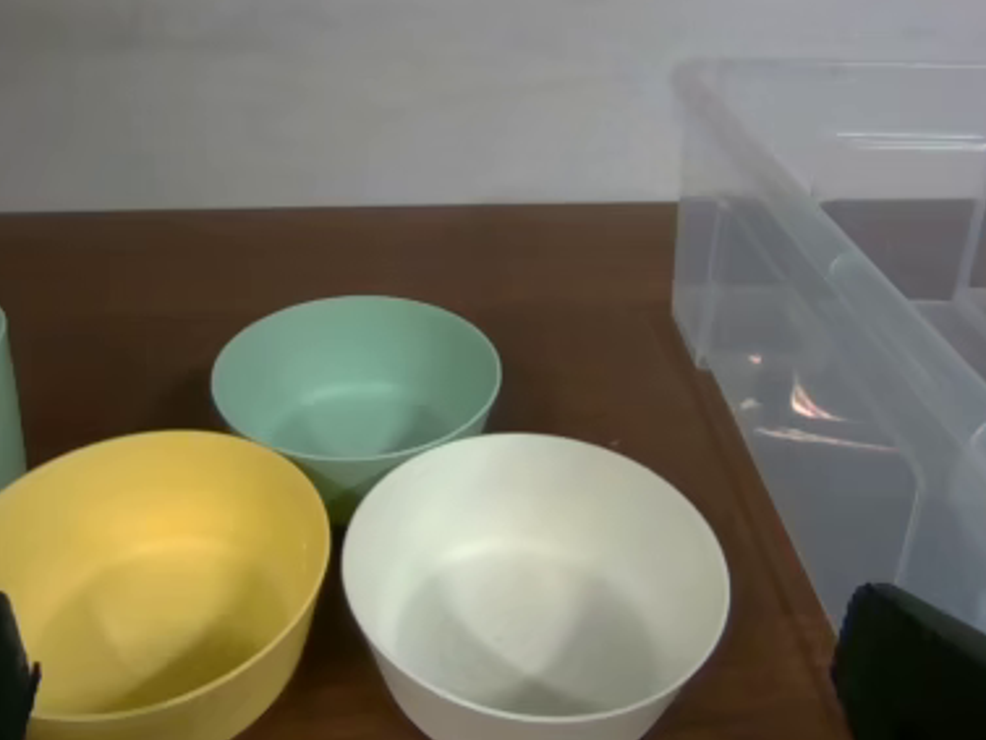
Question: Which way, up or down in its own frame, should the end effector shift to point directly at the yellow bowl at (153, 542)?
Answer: down

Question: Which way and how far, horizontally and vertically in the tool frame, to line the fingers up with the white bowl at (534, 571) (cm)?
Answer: 3.5 cm right / 14.8 cm down

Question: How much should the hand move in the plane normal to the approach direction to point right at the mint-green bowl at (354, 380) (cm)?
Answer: 4.3 cm left / 13.1 cm down

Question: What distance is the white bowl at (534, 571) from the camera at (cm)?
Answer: 31.8 cm

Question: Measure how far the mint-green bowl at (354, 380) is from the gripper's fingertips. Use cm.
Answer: 32.4 cm

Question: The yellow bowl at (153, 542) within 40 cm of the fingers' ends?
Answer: yes

